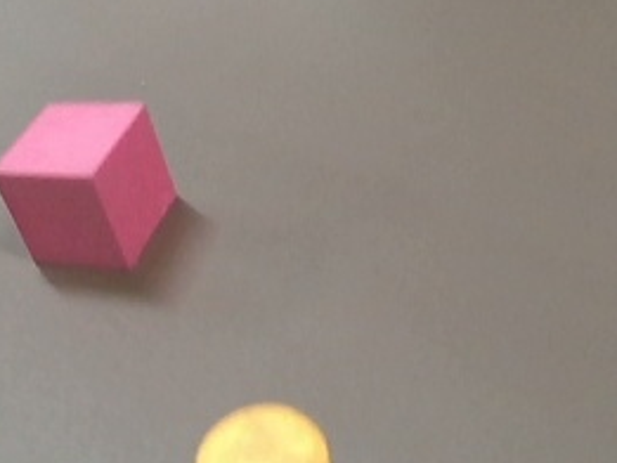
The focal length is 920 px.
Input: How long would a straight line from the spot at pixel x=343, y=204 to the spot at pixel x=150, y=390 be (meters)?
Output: Approximately 0.134 meters.
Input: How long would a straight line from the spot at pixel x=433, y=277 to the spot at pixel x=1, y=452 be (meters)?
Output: Approximately 0.195 meters.
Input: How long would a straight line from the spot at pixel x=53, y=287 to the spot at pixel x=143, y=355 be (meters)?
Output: Approximately 0.077 meters.
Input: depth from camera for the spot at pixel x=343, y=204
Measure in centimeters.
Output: Maybe 44.7 centimeters.
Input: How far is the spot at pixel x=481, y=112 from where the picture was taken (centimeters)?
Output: It's roughly 48.4 centimeters from the lens.
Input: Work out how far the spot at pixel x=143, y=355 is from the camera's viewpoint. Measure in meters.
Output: 0.393 meters from the camera.
